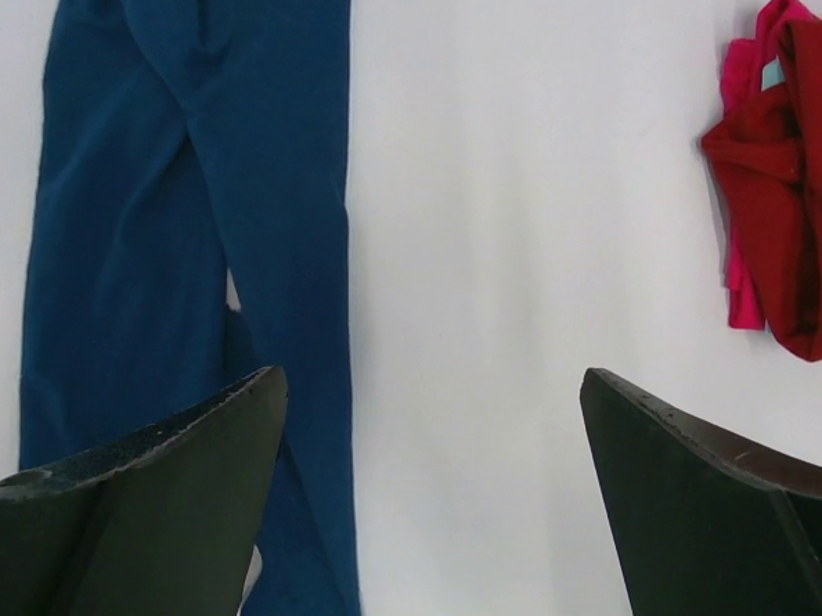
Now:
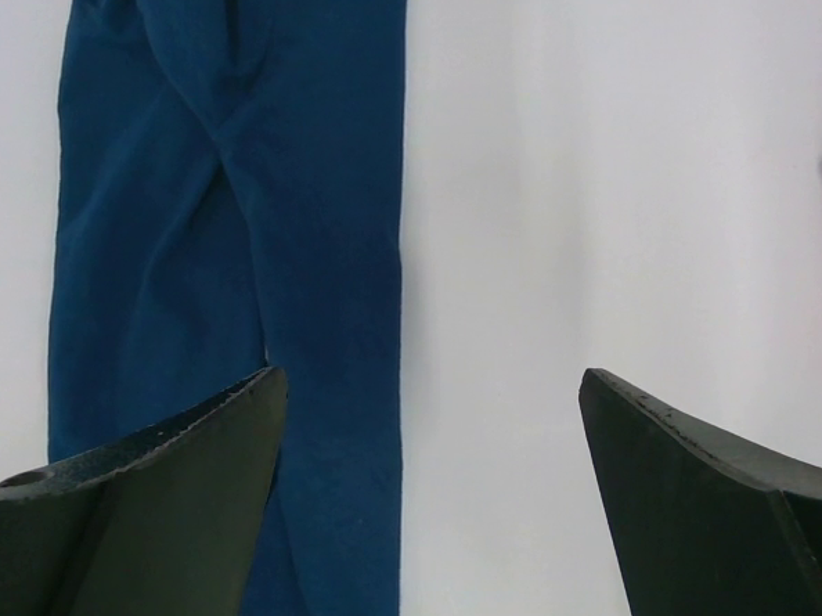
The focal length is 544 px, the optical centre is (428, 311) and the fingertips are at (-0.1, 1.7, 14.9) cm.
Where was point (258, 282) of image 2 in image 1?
[220, 232]
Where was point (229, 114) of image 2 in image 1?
[197, 86]
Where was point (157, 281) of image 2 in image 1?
[128, 232]
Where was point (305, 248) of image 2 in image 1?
[261, 204]
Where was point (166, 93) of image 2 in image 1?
[142, 70]
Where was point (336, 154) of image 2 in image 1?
[290, 124]
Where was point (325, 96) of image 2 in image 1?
[281, 75]
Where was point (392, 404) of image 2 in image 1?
[343, 365]
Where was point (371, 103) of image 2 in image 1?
[321, 83]
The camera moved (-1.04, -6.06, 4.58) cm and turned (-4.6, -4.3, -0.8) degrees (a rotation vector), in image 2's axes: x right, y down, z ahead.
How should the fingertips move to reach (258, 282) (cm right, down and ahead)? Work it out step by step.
Match in image 1: (220, 232)
Lens distortion: small
Corrected for the turn = (220, 232) rotated by (4.6, 4.3, 0.8) degrees = (264, 187)
Parallax in y = 187 - 282 = -95 px
Pixels from centre = 187 - 311 = -124 px
Depth = (focal length * move down - pixels from centre * move ahead) / parallax = (544 * (-6.06) - (-124) * 4.58) / (-95) = (-3296.64 - (-567.92)) / (-95) = -2728.72 / (-95) = 28.7 cm
Right of the camera = (x - centre x) * depth / focal length = (258 - 428) * 28.7 / 544 = -9.0 cm
Down from the camera = (y - centre y) * depth / focal length = (282 - 311) * 28.7 / 544 = -1.5 cm
Offset = (right, down, depth) - fingertips = (-9.0, -1.5, 28.7) - (-0.1, 1.7, 14.9) = (-8.9, -3.2, 13.8) cm
Between the fingers? no
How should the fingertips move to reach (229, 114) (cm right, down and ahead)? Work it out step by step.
Match in image 1: (197, 86)
Lens distortion: small
Corrected for the turn = (197, 86) rotated by (4.6, 4.3, 0.8) degrees = (240, 37)
Parallax in y = 37 - 114 = -77 px
Pixels from centre = 37 - 311 = -274 px
Depth = (focal length * move down - pixels from centre * move ahead) / parallax = (544 * (-6.06) - (-274) * 4.58) / (-77) = (-3296.64 - (-1254.92)) / (-77) = -2041.72 / (-77) = 26.5 cm
Right of the camera = (x - centre x) * depth / focal length = (229 - 428) * 26.5 / 544 = -9.7 cm
Down from the camera = (y - centre y) * depth / focal length = (114 - 311) * 26.5 / 544 = -9.6 cm
Offset = (right, down, depth) - fingertips = (-9.7, -9.6, 26.5) - (-0.1, 1.7, 14.9) = (-9.6, -11.3, 11.6) cm
Between the fingers? no
